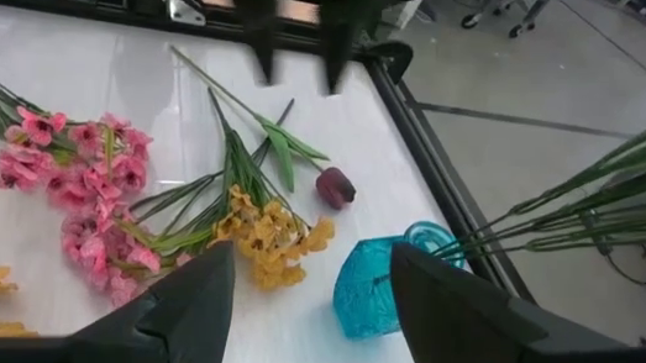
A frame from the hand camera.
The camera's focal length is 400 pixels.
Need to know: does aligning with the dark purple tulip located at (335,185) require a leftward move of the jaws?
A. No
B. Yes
A.
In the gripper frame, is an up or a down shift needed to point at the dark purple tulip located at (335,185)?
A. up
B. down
B.
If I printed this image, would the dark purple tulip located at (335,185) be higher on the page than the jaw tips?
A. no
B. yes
B.
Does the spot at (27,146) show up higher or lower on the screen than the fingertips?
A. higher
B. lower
A.
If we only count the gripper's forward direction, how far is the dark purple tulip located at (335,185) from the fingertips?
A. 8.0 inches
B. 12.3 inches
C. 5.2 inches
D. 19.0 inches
B.
